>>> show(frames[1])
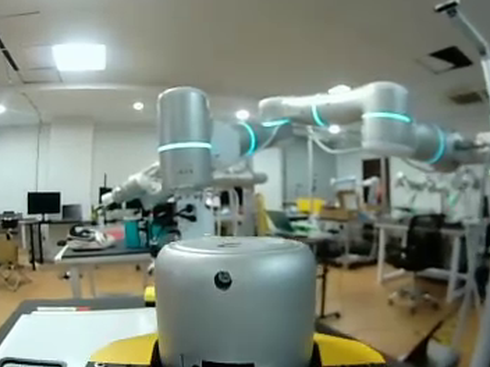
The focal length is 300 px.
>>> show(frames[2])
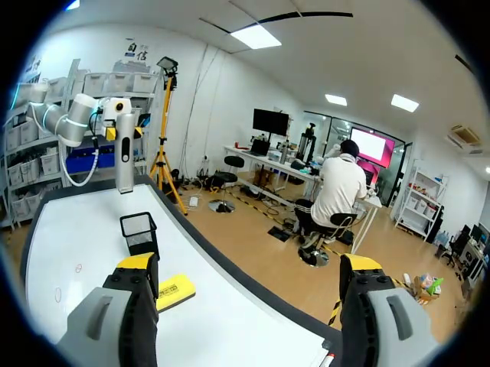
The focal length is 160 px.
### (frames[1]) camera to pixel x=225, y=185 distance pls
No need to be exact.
About 7 ft

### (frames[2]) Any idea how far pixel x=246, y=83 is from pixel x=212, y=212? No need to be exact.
About 9 ft

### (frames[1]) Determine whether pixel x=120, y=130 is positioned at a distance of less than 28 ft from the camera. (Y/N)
Y

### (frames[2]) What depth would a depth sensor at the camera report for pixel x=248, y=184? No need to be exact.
About 9 ft

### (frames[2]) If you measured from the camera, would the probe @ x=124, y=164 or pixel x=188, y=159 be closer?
The probe @ x=124, y=164

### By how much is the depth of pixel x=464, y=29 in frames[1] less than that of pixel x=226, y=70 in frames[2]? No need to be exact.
6 ft

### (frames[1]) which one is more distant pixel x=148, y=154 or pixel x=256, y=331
Pixel x=148, y=154

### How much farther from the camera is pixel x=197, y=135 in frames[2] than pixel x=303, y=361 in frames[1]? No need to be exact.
9 ft

